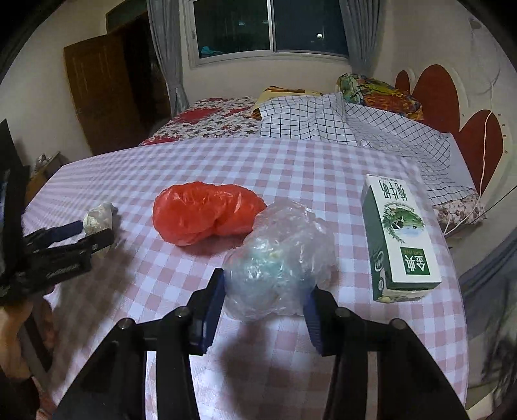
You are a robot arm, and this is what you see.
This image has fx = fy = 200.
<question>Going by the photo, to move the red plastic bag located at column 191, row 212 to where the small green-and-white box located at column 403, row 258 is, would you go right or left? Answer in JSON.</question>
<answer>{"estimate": "right"}</answer>
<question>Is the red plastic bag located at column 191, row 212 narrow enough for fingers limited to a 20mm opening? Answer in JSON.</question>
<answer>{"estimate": false}</answer>
